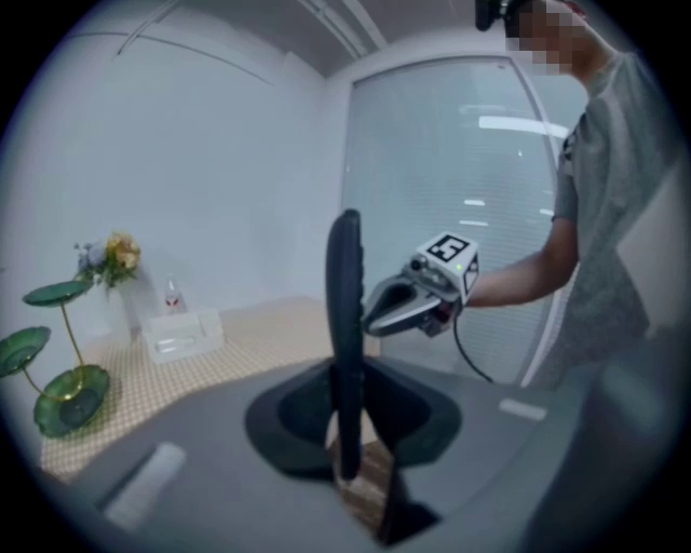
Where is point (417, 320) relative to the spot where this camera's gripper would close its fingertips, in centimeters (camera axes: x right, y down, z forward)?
(8.0, 0.1, 8.0)

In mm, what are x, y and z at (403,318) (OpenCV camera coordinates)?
(66, 49, 183)

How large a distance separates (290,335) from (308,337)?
0.232 feet

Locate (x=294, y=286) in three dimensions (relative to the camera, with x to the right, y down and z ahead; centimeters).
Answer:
(-35.5, 7.1, 106.6)

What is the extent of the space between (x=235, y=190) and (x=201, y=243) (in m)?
0.309

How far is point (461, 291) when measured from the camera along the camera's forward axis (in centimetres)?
18.7

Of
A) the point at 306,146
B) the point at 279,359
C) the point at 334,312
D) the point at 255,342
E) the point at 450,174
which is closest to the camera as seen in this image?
the point at 334,312

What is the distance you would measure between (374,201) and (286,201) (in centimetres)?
52.5

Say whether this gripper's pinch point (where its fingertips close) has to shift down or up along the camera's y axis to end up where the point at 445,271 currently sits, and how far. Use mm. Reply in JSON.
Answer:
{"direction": "up", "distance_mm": 60}

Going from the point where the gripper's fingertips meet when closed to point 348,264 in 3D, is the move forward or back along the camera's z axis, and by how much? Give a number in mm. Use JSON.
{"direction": "back", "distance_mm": 21}

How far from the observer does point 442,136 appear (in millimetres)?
568

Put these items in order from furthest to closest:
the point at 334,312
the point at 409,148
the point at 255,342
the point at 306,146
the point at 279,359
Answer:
the point at 306,146 → the point at 409,148 → the point at 255,342 → the point at 279,359 → the point at 334,312

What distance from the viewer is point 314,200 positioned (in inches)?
39.20

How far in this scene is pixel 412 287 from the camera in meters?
0.224

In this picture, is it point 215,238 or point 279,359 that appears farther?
point 215,238

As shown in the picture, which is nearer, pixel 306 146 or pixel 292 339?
pixel 292 339

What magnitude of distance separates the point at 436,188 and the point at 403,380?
81.5cm

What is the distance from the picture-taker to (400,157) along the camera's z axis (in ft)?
2.271

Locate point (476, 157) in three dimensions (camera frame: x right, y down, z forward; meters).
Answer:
(0.574, -0.529, 0.509)

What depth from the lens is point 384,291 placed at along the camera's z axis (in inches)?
9.33

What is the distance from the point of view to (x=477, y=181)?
531 mm

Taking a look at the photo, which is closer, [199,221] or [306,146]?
[199,221]

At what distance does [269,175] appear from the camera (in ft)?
2.569

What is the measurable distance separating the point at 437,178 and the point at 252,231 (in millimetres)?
955

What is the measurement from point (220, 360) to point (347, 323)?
1.742 feet

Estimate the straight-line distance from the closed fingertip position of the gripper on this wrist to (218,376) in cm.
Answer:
45.8

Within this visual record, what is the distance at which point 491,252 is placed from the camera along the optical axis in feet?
1.787
